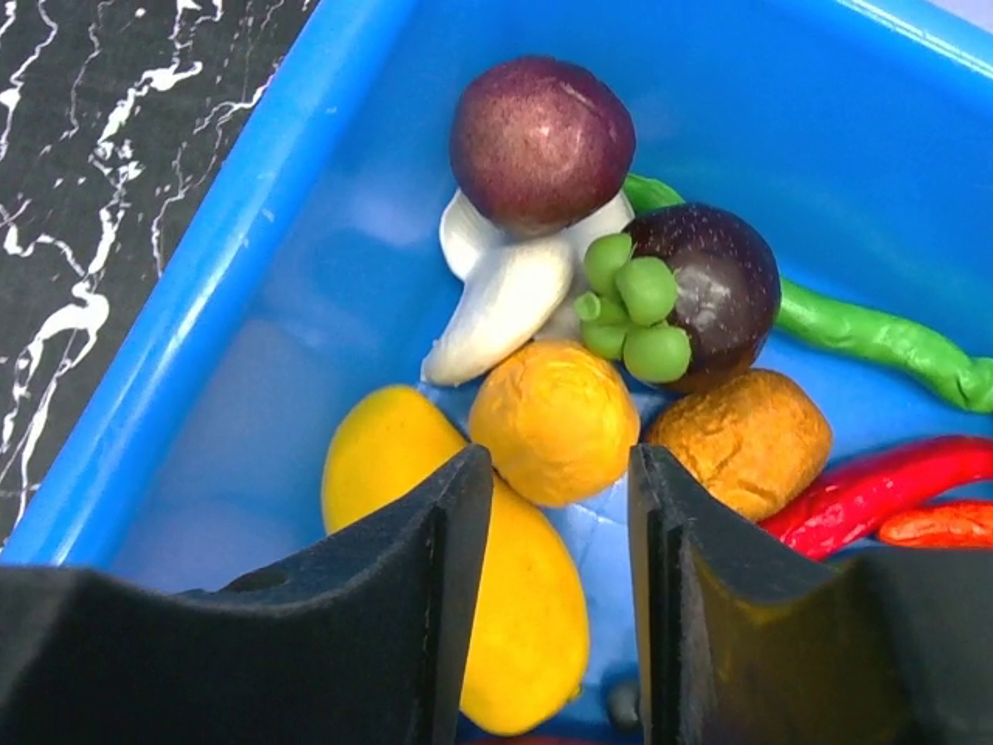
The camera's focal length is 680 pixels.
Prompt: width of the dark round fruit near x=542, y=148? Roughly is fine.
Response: Around 53 mm.

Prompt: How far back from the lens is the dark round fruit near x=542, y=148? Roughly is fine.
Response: Around 189 mm.

